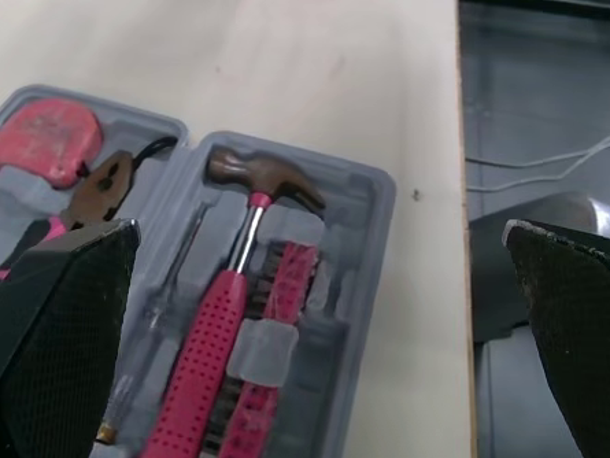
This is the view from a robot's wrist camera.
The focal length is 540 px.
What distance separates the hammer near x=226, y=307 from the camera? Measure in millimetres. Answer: About 263 millimetres.
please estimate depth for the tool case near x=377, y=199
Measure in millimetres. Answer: 313 millimetres or so.
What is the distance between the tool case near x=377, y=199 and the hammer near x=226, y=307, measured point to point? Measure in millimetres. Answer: Close to 109 millimetres.
